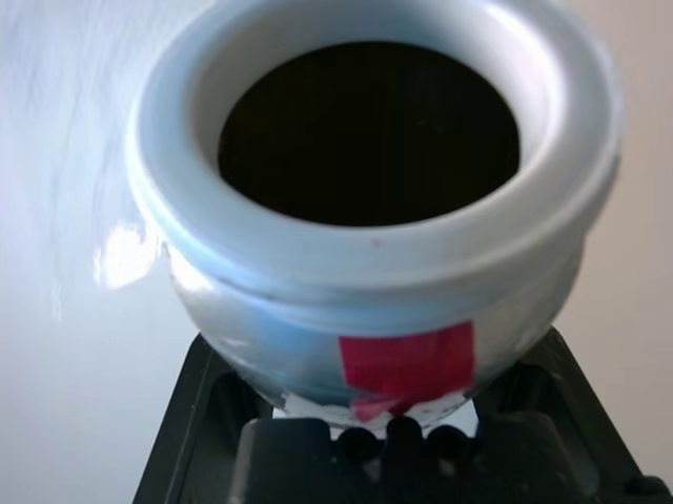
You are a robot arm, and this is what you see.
- What distance separates the spot at (55, 86) from the camera? Roughly is fine.
- Approx. 366 millimeters.
- What distance is the spot at (113, 47) from the camera at? Roughly is fine.
- Approx. 364 millimeters.
- camera to the spot at (187, 397) distance pls
Roughly is fine.
- Approx. 79 millimeters.
- what is distance of the spot at (593, 467) to the camera
Roughly is fine.
- Approx. 67 millimeters.
- From the camera's point of view, how much farther is the spot at (65, 192) than the spot at (209, 376)? Roughly is fine.
- Approx. 277 millimeters.
- How far is the spot at (65, 192) to the spot at (69, 74)? Roughly is fine.
- Approx. 106 millimeters.
- Please estimate how far the spot at (55, 86) lies from the spot at (113, 47). Roughly is fine.
- Approx. 62 millimeters.
